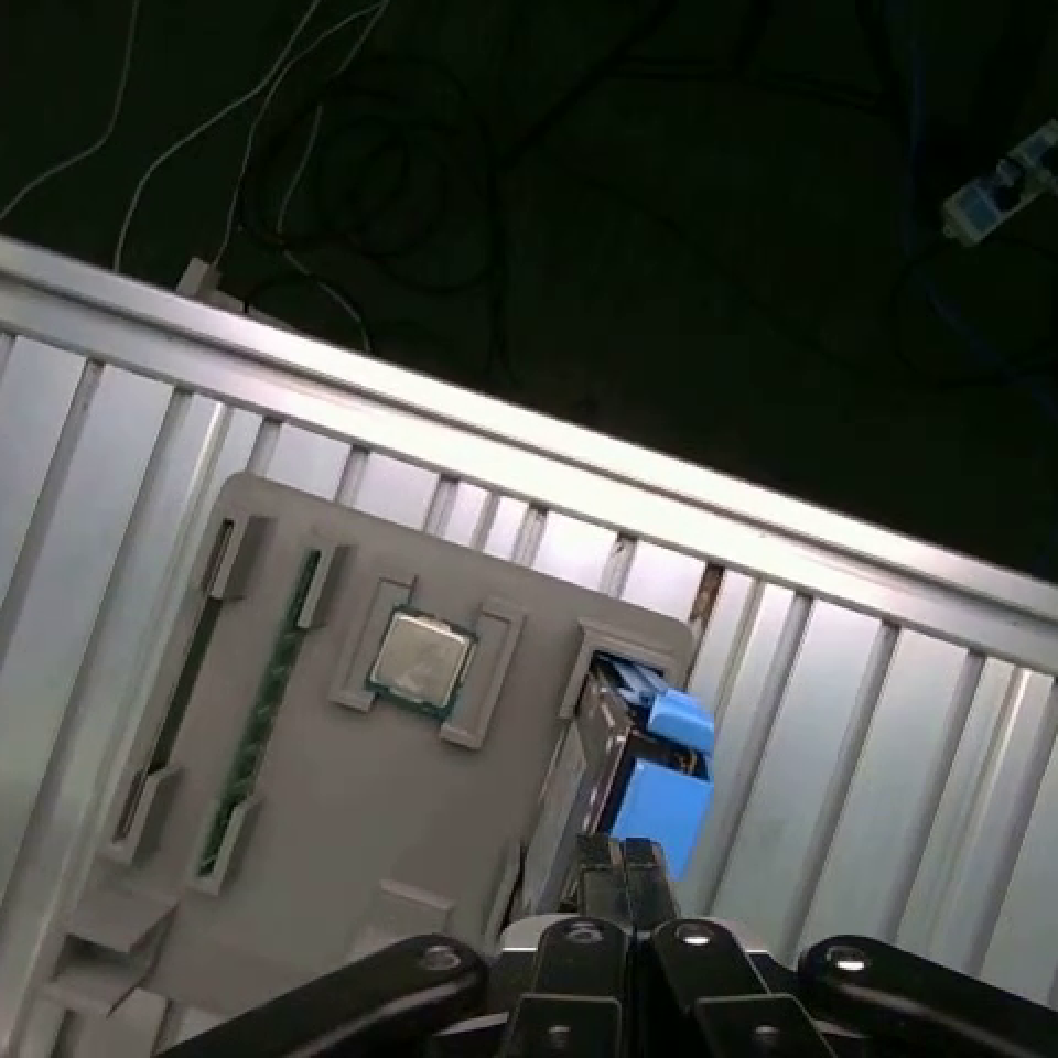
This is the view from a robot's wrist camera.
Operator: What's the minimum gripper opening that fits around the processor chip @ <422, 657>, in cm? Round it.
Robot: It measures about 3 centimeters.
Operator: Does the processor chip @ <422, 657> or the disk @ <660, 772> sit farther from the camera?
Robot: The processor chip, by depth.
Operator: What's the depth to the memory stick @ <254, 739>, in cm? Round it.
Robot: It's 35 centimeters away.
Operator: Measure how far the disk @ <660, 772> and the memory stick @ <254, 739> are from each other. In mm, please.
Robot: They're about 201 millimeters apart.
